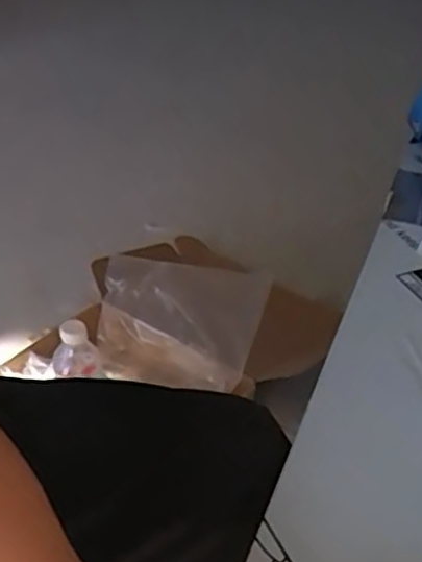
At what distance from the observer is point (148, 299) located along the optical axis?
3.688 ft

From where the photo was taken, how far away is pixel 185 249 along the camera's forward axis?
4.436ft

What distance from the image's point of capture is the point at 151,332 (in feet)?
3.628

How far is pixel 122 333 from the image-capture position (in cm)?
113.3

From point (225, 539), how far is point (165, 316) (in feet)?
2.307

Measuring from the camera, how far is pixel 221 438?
43.9cm

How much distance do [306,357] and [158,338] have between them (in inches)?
11.77

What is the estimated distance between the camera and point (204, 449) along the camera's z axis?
435mm

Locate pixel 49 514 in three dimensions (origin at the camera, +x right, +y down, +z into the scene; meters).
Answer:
(-0.067, 0.097, 0.277)

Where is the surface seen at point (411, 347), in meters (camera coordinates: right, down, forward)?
(0.157, 0.051, 0.511)

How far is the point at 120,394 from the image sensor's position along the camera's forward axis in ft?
1.436

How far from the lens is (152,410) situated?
43.9cm

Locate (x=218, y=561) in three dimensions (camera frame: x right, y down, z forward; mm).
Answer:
(4, 177, 407)

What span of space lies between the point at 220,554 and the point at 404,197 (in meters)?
0.478

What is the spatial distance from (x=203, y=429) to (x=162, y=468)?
37 millimetres

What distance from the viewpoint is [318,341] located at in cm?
128.8
